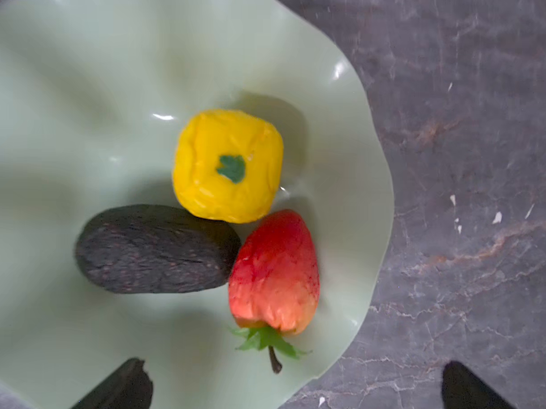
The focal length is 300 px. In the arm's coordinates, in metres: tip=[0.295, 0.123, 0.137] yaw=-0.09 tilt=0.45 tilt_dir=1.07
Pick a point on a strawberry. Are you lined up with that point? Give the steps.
Strawberry: at (274, 285)
Going straight down, the gripper lands at: (274, 301)
Offset right in the image ≈ 0.000 m
Offset up in the image ≈ 0.007 m
Image right, in the arm's axes = (cos(yaw), sin(yaw)) = (cos(-0.09), sin(-0.09)) = (0.996, -0.090)
Image up, in the arm's axes = (-sin(yaw), cos(yaw)) = (0.090, 0.996)
Move = offset right × image right + offset up × image up = 0.000 × (0.996, -0.090) + 0.007 × (0.090, 0.996) = (0.001, 0.007) m
Goal = tip + move = (0.295, 0.123) + (0.001, 0.007) = (0.296, 0.130) m
Distance to move = √(0.001² + 0.007²) = 0.007 m
Lined up (within 0.02 m)? 0.007 < 0.02, so yes
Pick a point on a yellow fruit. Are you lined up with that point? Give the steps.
Yellow fruit: at (231, 147)
Going straight down, the gripper lands at: (274, 301)
Offset right in the image ≈ -0.020 m
Offset up in the image ≈ 0.073 m
Image right, in the arm's axes = (cos(yaw), sin(yaw)) = (cos(-0.09), sin(-0.09)) = (0.996, -0.090)
Image up, in the arm's axes = (-sin(yaw), cos(yaw)) = (0.090, 0.996)
Move = offset right × image right + offset up × image up = -0.020 × (0.996, -0.090) + 0.073 × (0.090, 0.996) = (-0.013, 0.075) m
Goal = tip + move = (0.295, 0.123) + (-0.013, 0.075) = (0.282, 0.198) m
Distance to move = √((-0.013)² + 0.075²) = 0.076 m
Lined up (within 0.02 m)? 0.076 ≥ 0.02, so no
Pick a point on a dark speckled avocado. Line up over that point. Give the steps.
Dark speckled avocado: at (145, 249)
Going straight down, the gripper lands at: (274, 301)
Offset right in the image ≈ -0.065 m
Offset up in the image ≈ 0.023 m
Image right, in the arm's axes = (cos(yaw), sin(yaw)) = (cos(-0.09), sin(-0.09)) = (0.996, -0.090)
Image up, in the arm's axes = (-sin(yaw), cos(yaw)) = (0.090, 0.996)
Move = offset right × image right + offset up × image up = -0.065 × (0.996, -0.090) + 0.023 × (0.090, 0.996) = (-0.063, 0.029) m
Goal = tip + move = (0.295, 0.123) + (-0.063, 0.029) = (0.232, 0.152) m
Distance to move = √((-0.063)² + 0.029²) = 0.069 m
Already lined up (within 0.02 m)? 0.069 ≥ 0.02, so no
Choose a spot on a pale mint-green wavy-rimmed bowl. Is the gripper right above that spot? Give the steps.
Pale mint-green wavy-rimmed bowl: at (64, 98)
Going straight down, the gripper lands at: (274, 301)
Offset right in the image ≈ -0.105 m
Offset up in the image ≈ 0.097 m
Image right, in the arm's axes = (cos(yaw), sin(yaw)) = (cos(-0.09), sin(-0.09)) = (0.996, -0.090)
Image up, in the arm's axes = (-sin(yaw), cos(yaw)) = (0.090, 0.996)
Move = offset right × image right + offset up × image up = -0.105 × (0.996, -0.090) + 0.097 × (0.090, 0.996) = (-0.096, 0.106) m
Goal = tip + move = (0.295, 0.123) + (-0.096, 0.106) = (0.199, 0.229) m
Distance to move = √((-0.096)² + 0.106²) = 0.143 m
Lined up (within 0.02 m)? 0.143 ≥ 0.02, so no
